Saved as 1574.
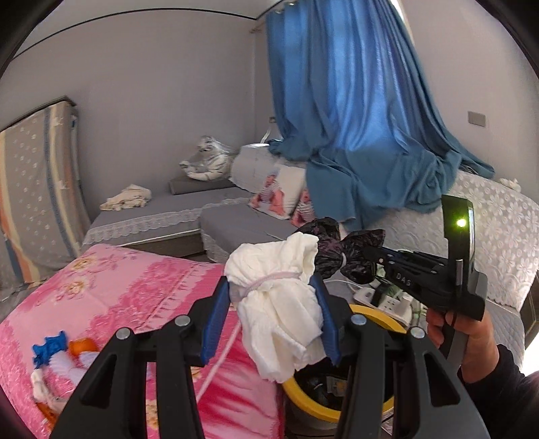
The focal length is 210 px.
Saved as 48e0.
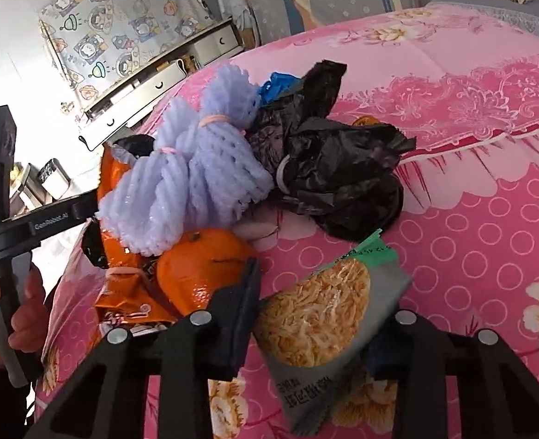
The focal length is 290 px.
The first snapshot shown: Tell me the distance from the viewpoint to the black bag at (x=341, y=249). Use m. About 0.27 m.
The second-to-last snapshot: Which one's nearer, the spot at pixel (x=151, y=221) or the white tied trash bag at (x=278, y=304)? The white tied trash bag at (x=278, y=304), by the look of it.
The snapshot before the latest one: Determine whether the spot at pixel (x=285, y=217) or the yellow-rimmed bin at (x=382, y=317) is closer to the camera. The yellow-rimmed bin at (x=382, y=317), by the look of it.
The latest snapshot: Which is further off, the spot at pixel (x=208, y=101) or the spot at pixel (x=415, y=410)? The spot at pixel (x=208, y=101) sits farther back.
